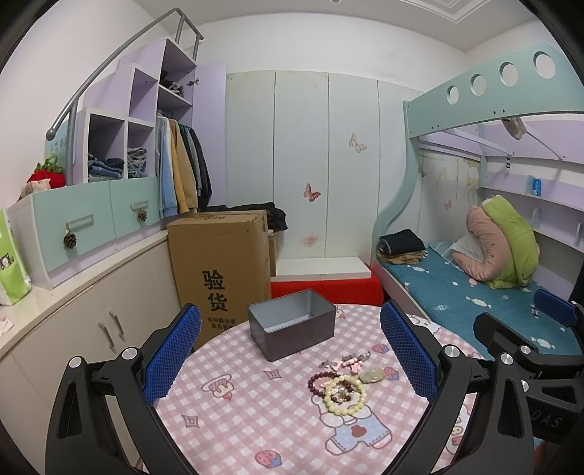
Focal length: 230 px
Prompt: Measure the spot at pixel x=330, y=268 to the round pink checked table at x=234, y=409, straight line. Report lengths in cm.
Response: 133 centimetres

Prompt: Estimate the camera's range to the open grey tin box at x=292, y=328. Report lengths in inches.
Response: 14 inches

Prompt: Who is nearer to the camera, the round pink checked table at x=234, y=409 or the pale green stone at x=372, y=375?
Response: The round pink checked table

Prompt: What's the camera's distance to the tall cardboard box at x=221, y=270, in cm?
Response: 100 centimetres

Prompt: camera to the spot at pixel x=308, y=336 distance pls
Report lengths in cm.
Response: 38 centimetres

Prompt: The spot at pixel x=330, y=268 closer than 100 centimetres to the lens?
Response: No

